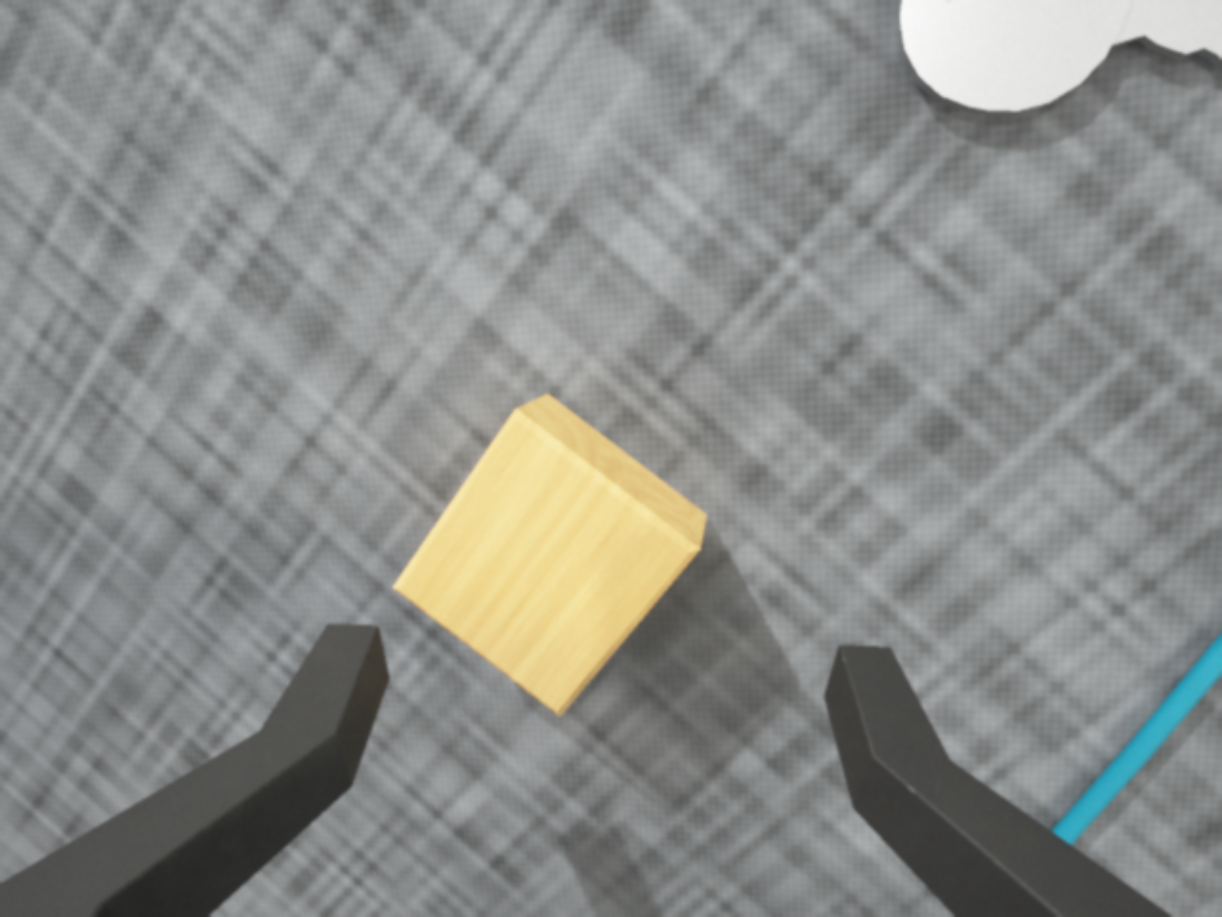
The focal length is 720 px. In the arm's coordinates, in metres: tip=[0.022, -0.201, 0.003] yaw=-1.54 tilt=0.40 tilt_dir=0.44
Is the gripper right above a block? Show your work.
Block: pixel (552, 553)
Where the gripper would land: (613, 646)
Gap right in the image ≈ -0.010 m
Gap up in the image ≈ 0.013 m
Image right, in the arm's axes = (cos(yaw), sin(yaw)) = (cos(-1.54), sin(-1.54)) = (0.031, -1.000)
Image up, in the arm's axes = (-sin(yaw), cos(yaw)) = (1.000, 0.031)
Move = gap right × image right + gap up × image up = -0.010 × (0.031, -1.000) + 0.013 × (1.000, 0.031) = (0.013, 0.010) m
New position = tip + move = (0.022, -0.201) + (0.013, 0.010) = (0.035, -0.191) m
Distance to move = √(0.013² + 0.010²) = 0.016 m
Lined up (within 0.02 m)? 0.016 < 0.02, so yes
